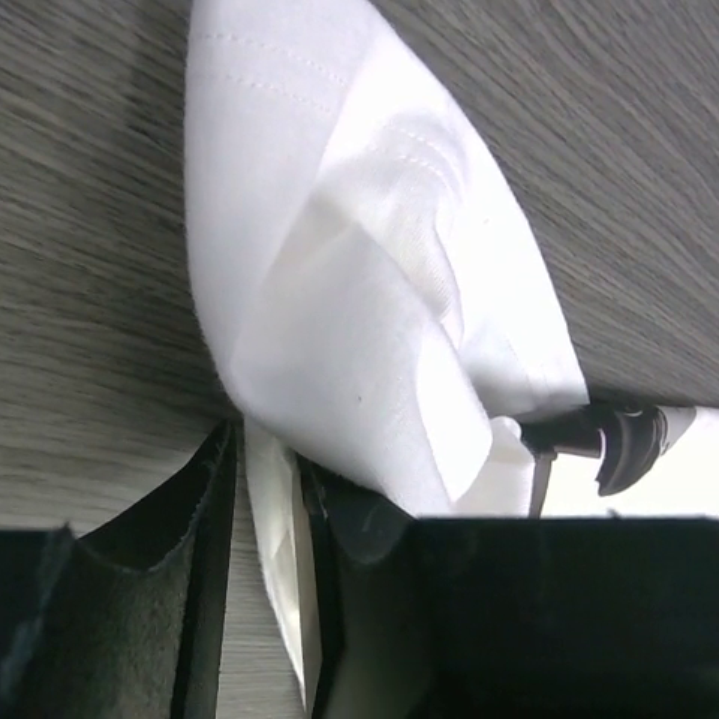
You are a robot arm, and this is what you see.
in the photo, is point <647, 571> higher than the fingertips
Nope.
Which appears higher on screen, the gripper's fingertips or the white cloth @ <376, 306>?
In the picture, the white cloth @ <376, 306> appears higher than the gripper's fingertips.
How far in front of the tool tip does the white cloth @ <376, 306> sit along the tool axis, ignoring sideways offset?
0.006 meters in the pointing direction.
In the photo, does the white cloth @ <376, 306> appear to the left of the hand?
nope
